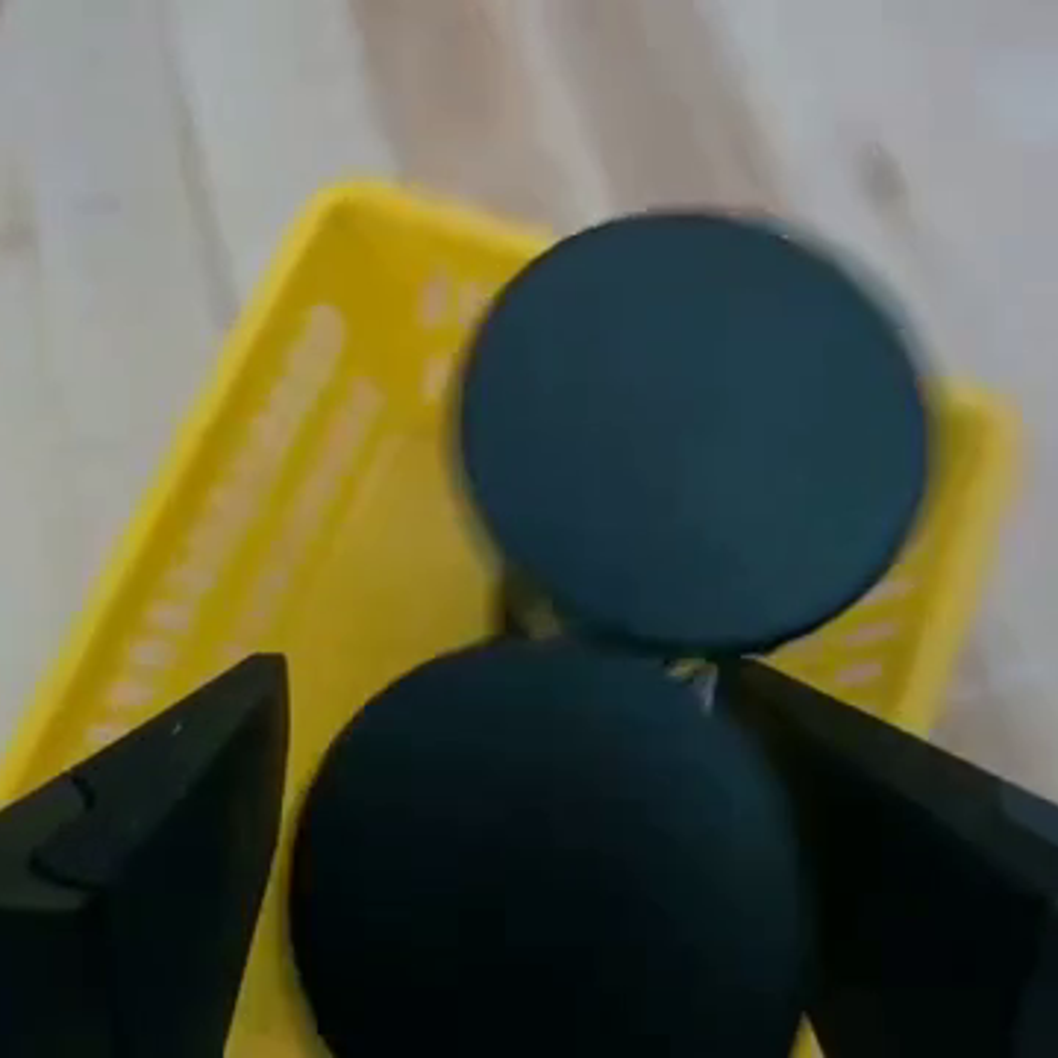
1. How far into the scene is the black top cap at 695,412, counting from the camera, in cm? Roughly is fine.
9
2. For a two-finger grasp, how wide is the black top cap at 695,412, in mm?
43
